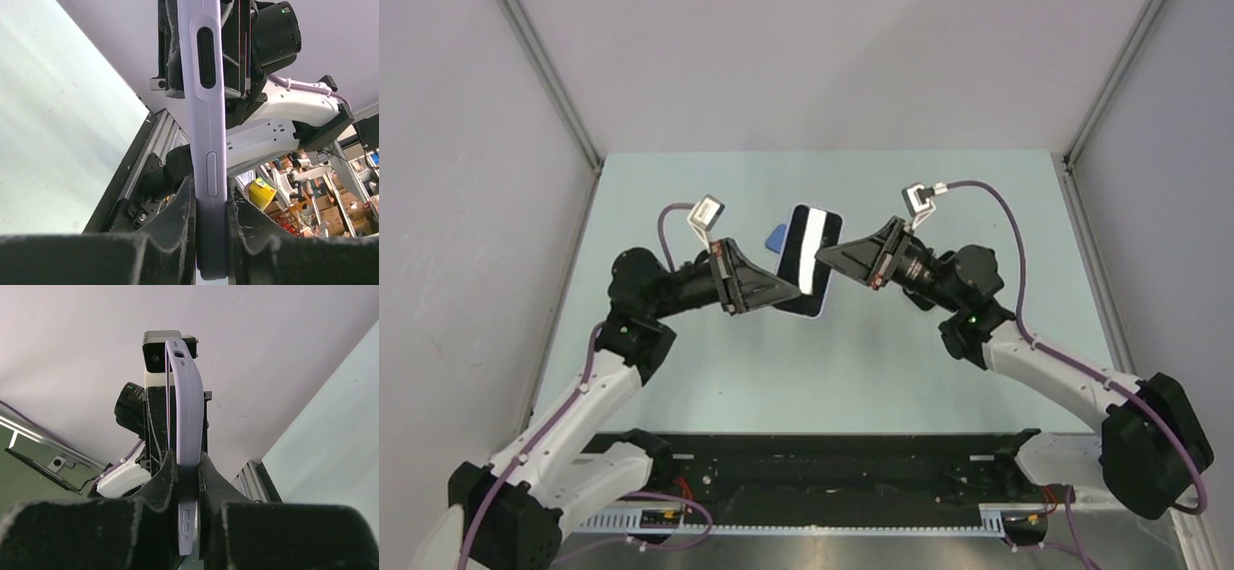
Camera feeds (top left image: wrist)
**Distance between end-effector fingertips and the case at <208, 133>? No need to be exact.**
It measures 2 in.

